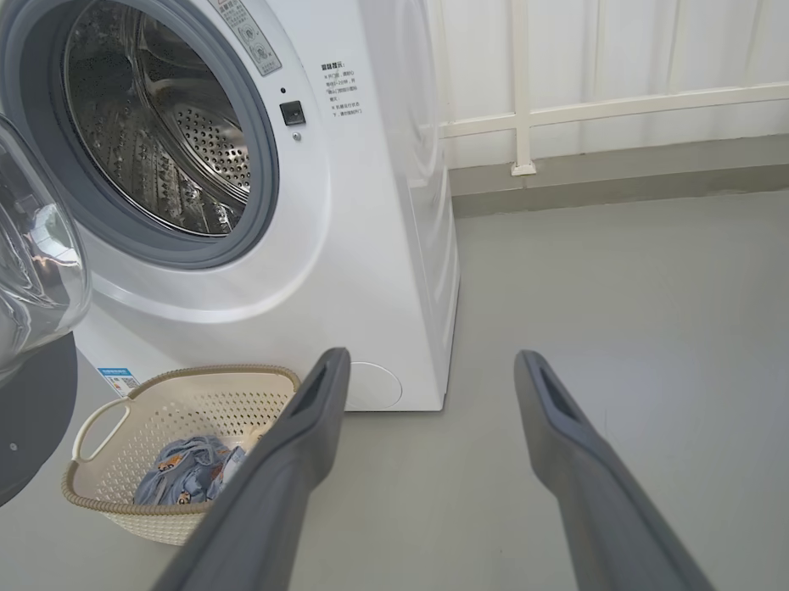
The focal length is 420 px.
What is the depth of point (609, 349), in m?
0.68
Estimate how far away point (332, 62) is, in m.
0.36
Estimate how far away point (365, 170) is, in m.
0.41
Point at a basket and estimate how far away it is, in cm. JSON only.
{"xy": [225, 400], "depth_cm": 64.5}
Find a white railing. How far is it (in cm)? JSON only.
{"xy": [526, 118], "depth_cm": 110.0}
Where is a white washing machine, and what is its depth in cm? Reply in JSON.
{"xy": [270, 235], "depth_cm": 49.8}
